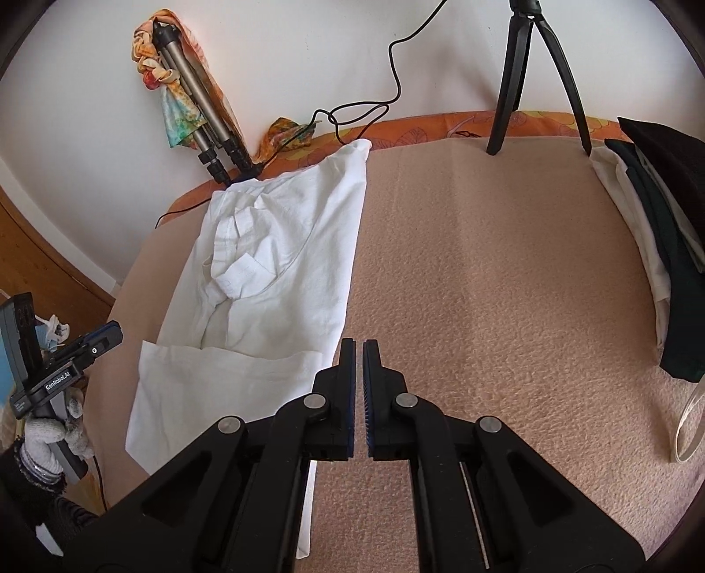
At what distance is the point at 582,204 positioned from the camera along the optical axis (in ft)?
0.552

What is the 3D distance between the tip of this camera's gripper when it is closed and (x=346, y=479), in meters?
0.082

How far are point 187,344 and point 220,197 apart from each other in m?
0.224

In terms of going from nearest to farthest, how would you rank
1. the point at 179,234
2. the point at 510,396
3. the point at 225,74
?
1. the point at 510,396
2. the point at 225,74
3. the point at 179,234

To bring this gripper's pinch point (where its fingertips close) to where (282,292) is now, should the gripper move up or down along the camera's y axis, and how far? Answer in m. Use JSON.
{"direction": "up", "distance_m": 0.027}

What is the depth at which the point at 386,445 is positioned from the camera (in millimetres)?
64

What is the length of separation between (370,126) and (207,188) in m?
0.334

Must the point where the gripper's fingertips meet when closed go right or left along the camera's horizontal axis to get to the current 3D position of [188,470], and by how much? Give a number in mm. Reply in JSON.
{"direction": "left", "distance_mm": 44}

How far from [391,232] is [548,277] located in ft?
0.423

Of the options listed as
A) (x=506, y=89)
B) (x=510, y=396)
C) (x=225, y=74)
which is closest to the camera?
(x=510, y=396)

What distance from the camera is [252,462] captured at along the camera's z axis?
0.062 meters

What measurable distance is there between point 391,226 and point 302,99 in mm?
272

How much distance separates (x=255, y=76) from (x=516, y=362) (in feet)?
1.494

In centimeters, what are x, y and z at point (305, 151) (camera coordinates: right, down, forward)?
(-7.2, -19.0, 36.6)

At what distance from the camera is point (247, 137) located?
398 mm

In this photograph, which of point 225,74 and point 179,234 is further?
point 179,234

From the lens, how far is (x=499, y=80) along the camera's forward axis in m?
0.255

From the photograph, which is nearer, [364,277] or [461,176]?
[364,277]

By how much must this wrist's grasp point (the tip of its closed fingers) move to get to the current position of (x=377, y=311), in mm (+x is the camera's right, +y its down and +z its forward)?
(15, -15, 57)

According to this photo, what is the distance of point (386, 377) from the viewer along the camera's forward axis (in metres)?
0.089

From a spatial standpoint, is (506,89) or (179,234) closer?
(506,89)

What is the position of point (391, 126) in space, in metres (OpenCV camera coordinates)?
(0.051, -0.213, 0.333)

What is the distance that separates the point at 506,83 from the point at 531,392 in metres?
0.269

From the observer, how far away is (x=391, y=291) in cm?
19.1

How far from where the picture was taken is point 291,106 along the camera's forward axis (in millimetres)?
345

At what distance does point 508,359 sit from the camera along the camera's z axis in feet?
0.453

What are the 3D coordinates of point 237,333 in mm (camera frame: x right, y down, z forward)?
(-93, 42, 199)
